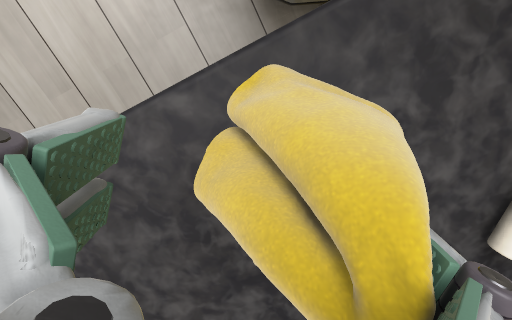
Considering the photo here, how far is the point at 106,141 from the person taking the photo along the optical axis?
101mm

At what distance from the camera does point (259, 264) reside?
129 mm

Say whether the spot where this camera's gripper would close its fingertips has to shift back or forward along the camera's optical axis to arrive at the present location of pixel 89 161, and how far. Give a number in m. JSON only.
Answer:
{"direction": "back", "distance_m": 0.036}

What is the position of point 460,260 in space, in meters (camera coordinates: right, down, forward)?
(0.065, 0.032, 0.091)

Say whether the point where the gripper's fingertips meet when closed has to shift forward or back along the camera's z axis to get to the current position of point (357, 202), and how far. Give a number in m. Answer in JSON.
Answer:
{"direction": "back", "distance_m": 0.023}

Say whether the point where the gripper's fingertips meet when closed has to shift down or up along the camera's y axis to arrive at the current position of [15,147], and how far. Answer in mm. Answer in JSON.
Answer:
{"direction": "up", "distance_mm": 24}

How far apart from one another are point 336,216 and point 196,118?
0.312 metres

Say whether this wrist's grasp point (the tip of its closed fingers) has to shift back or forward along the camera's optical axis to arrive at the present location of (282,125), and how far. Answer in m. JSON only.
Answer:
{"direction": "forward", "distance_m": 0.029}

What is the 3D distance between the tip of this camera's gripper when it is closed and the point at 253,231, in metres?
0.015

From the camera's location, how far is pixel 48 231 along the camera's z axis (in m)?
0.046

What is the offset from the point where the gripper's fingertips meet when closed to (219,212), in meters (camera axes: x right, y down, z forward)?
(-0.015, 0.008, 0.037)

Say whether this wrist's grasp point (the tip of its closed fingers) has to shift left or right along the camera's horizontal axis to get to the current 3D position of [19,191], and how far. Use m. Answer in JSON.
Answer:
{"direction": "left", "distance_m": 0.038}

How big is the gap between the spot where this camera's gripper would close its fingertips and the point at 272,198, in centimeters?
2.4

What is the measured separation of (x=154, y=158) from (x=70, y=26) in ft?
3.013

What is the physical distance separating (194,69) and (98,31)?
1.161 ft

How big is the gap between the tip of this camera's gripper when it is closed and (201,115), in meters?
0.281

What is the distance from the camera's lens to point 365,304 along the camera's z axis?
0.091m

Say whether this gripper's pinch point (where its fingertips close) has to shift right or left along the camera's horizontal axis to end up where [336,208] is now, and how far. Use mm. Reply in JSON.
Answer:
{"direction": "right", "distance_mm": 36}

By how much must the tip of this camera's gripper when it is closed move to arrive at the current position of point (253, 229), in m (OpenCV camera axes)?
(0.005, 0.011, 0.009)

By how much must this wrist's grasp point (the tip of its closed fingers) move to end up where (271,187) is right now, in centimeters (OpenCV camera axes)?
(1.4, -0.7, 2.9)
